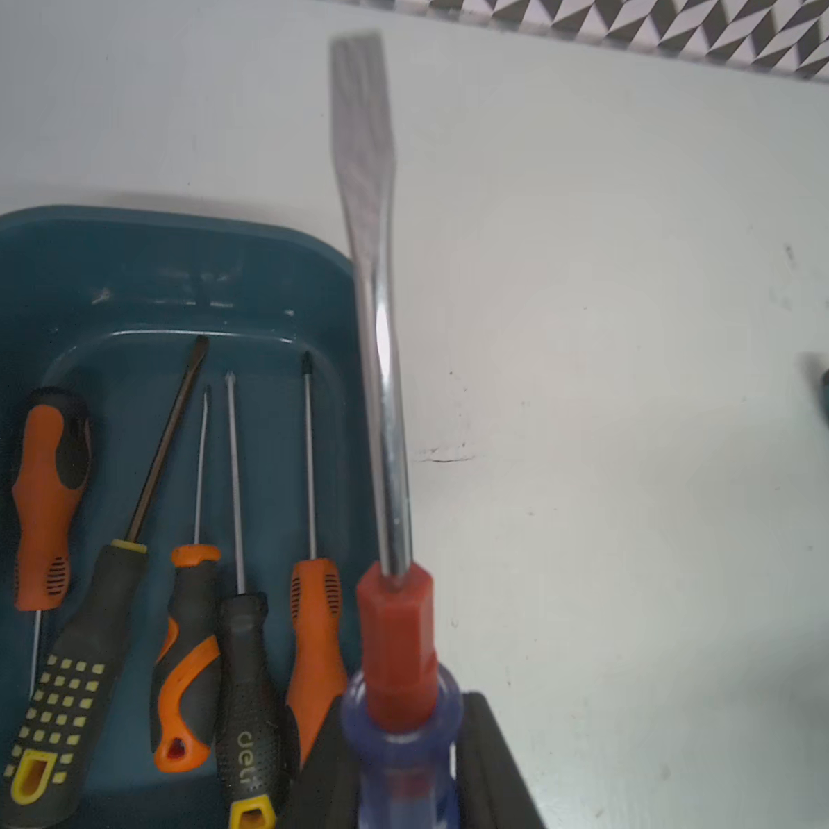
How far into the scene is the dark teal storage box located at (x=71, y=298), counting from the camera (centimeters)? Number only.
20.1
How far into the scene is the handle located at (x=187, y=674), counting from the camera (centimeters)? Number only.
18.1
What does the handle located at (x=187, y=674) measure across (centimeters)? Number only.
2.3
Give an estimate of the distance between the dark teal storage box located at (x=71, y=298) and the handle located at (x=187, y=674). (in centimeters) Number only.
15.5
